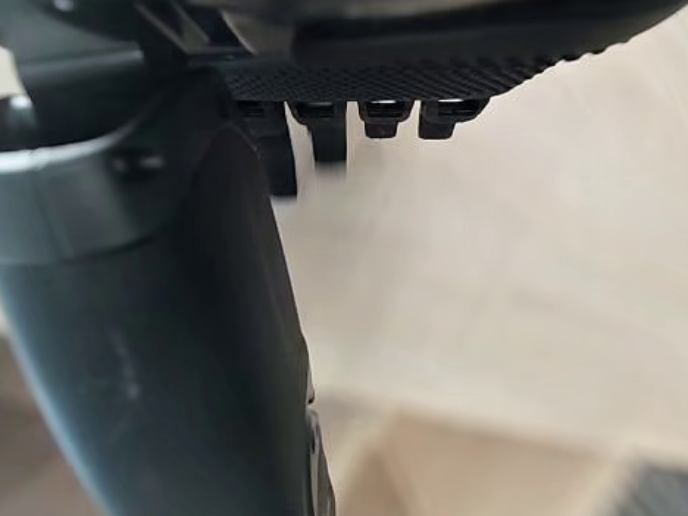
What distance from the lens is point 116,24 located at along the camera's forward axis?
0.169 feet

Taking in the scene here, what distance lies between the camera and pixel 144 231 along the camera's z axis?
0.050 metres

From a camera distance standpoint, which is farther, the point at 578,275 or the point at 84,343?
the point at 578,275

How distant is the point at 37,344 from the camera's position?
54 millimetres

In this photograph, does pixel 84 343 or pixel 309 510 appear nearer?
pixel 84 343

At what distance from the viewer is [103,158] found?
0.046m

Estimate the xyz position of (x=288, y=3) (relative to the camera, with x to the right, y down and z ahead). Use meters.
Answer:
(-0.007, -0.031, 0.053)

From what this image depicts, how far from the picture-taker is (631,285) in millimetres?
274

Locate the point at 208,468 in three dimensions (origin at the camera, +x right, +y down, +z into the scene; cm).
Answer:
(-2.0, 3.0, 6.7)

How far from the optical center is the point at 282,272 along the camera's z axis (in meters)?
0.079

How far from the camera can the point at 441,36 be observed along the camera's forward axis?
58 mm

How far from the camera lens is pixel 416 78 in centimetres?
7.2

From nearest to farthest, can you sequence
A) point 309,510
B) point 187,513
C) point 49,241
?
point 49,241, point 187,513, point 309,510

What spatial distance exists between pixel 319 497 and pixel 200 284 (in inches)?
2.54

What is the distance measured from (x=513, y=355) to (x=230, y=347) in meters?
0.247

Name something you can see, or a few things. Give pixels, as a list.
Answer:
- door panel (547, 260)

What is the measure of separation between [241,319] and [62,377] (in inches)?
0.86

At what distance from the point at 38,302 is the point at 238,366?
0.083 feet
